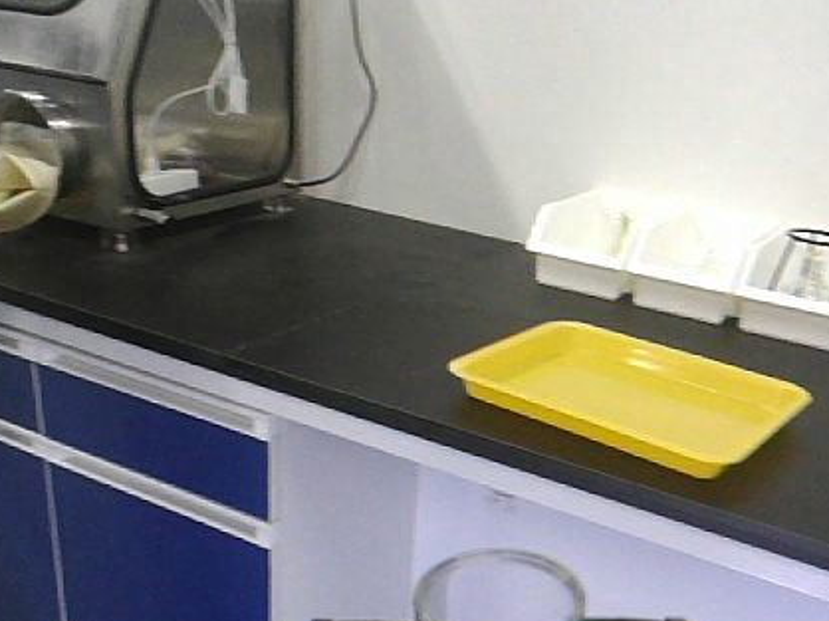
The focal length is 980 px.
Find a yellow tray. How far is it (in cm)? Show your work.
Location: (685, 411)
Opposite edges: (476, 350), (769, 437)
Span in pixels = √((769 - 476)² + (437 - 350)²) = 306 px
Real span ≈ 33.9 cm
Distance = focal length × real span / span in pixels = 980 × 33.9 / 306 = 108.6 cm
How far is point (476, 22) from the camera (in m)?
1.649
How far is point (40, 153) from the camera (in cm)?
140.5
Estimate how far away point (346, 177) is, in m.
1.884
